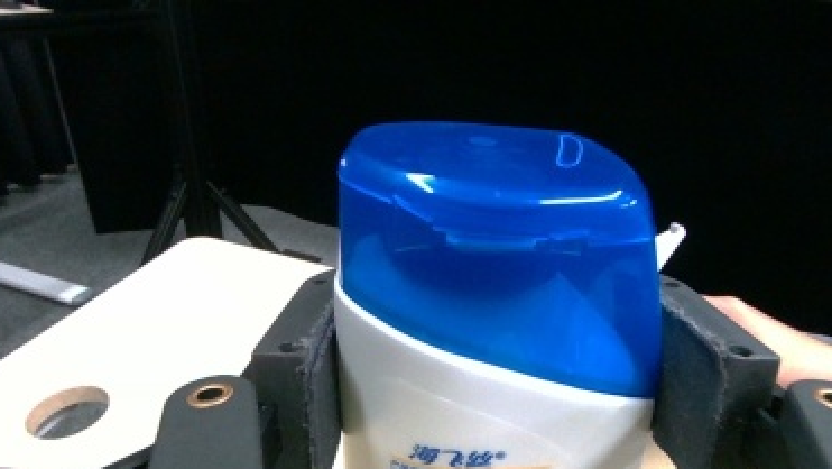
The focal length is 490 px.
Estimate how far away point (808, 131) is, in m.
0.80
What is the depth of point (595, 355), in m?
0.07
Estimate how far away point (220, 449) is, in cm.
5.7
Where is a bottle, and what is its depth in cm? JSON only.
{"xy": [496, 304], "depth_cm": 6.8}
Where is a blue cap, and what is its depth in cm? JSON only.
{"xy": [496, 225], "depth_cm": 6.5}
